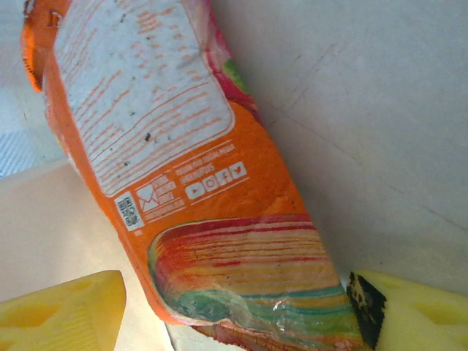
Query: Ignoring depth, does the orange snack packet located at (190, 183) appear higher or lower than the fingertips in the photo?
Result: higher
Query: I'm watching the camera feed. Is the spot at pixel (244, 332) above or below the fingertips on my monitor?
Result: below
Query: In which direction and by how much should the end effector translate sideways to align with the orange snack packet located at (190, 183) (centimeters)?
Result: 1.2 cm to the left
